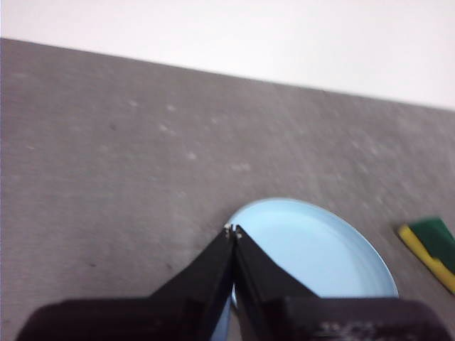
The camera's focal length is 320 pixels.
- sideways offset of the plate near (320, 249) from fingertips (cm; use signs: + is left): -11
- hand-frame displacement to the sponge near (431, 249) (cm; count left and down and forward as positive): -26, +18, +25
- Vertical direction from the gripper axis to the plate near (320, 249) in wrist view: down
